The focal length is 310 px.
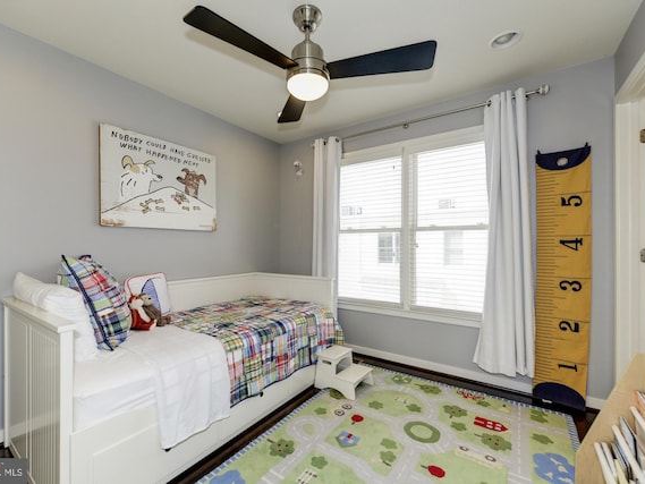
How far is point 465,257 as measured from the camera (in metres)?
2.77

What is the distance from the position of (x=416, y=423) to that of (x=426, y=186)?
77.9 inches

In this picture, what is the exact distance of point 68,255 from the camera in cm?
204

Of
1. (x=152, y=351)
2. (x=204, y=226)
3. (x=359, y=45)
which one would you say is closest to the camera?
(x=152, y=351)

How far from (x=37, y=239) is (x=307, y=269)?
8.07ft

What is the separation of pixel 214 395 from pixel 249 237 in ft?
6.71

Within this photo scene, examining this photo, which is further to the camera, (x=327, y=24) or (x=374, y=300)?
(x=374, y=300)

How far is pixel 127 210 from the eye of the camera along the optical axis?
234 centimetres

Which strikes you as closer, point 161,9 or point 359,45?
point 161,9

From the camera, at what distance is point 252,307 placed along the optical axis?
9.22 ft

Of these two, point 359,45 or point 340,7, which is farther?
point 359,45

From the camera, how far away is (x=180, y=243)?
109 inches

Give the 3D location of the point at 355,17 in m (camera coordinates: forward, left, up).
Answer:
(1.79, -0.18, 1.29)

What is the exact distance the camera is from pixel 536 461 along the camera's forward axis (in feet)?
5.64

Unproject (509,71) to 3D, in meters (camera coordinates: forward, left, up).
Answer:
(2.40, -1.42, 1.29)

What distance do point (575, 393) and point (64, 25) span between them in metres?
4.14

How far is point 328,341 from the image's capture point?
2785mm

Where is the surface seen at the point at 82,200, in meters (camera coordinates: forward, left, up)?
(2.11, 1.69, 0.29)

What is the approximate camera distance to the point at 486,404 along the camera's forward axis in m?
2.33

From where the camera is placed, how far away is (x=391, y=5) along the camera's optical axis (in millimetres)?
1697

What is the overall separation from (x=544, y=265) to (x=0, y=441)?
12.4 ft

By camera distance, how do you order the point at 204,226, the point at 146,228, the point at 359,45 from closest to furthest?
the point at 359,45 < the point at 146,228 < the point at 204,226

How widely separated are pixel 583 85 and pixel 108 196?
356cm
